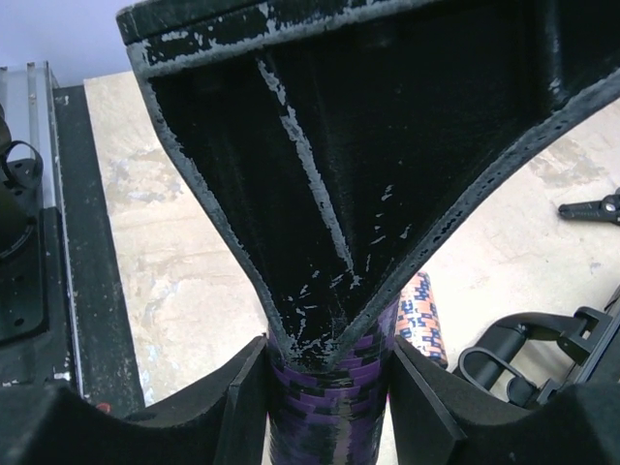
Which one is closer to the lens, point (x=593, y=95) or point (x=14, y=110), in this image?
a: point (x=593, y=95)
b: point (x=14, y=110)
a: point (x=593, y=95)
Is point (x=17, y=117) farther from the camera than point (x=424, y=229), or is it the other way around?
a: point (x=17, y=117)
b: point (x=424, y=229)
a: point (x=17, y=117)
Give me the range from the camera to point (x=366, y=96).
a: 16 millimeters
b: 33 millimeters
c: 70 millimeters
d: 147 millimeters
c: 70 millimeters
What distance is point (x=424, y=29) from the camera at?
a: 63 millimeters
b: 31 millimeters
a: 63 millimeters
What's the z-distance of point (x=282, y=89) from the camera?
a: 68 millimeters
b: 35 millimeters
a: 68 millimeters
